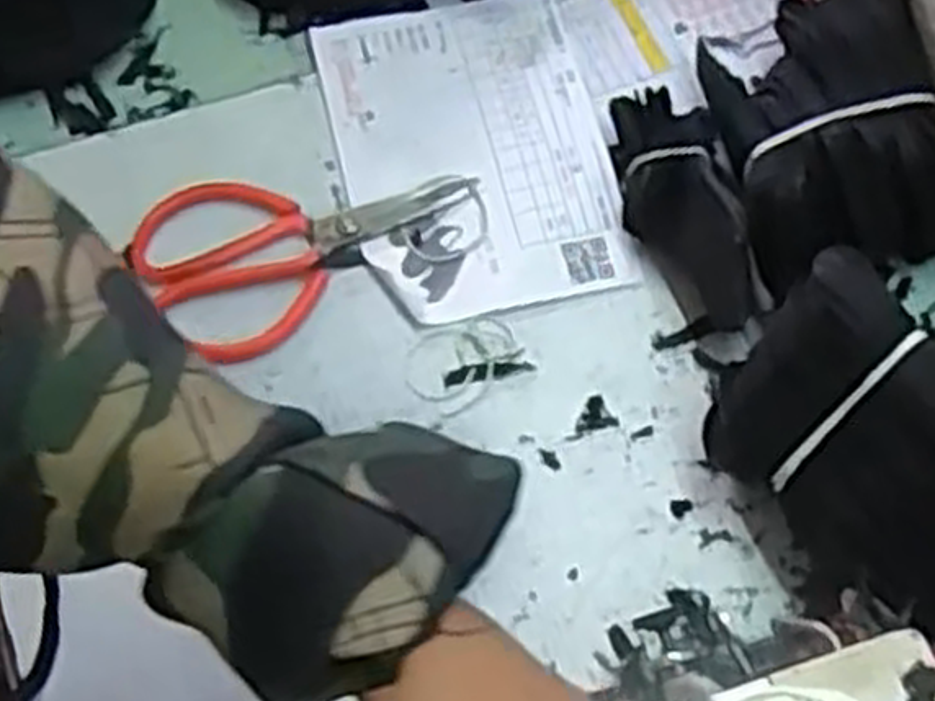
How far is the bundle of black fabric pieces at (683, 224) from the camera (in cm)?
67.1
